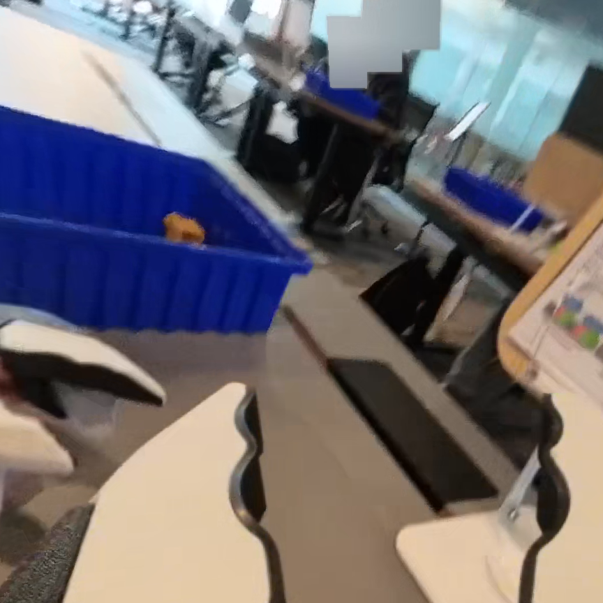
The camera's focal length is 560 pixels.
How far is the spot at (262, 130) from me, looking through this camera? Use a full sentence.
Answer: From where the picture was taken, the spot at (262, 130) is about 460.3 centimeters away.
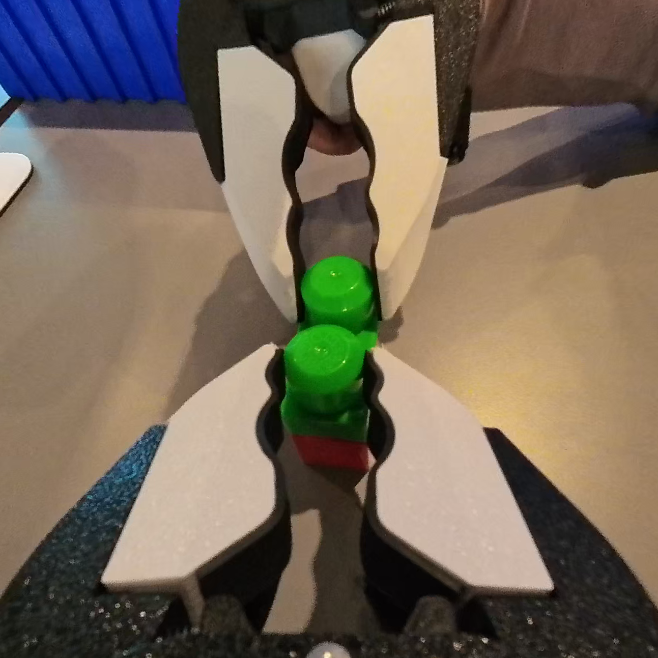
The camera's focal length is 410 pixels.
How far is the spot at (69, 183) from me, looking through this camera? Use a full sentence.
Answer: From where the picture was taken, the spot at (69, 183) is about 34.0 centimeters away.
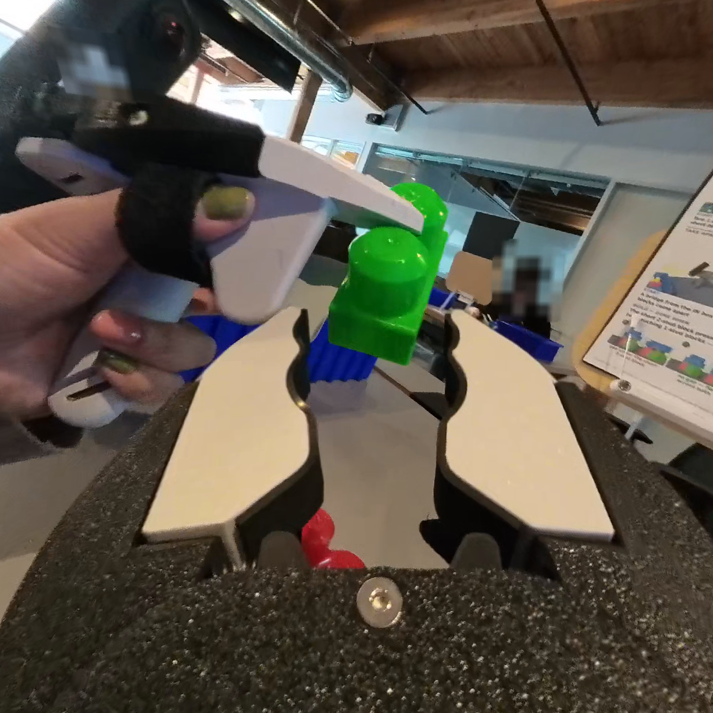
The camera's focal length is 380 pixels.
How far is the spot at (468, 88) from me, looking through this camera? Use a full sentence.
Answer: From where the picture was taken, the spot at (468, 88) is about 451.7 centimeters away.
